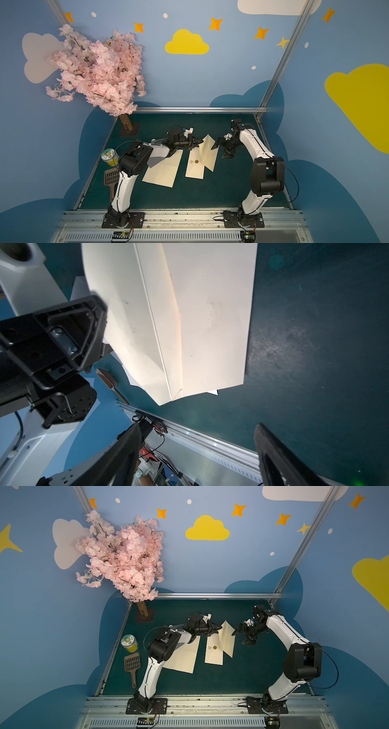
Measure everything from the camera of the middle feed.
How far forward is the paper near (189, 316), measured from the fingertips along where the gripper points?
15 centimetres
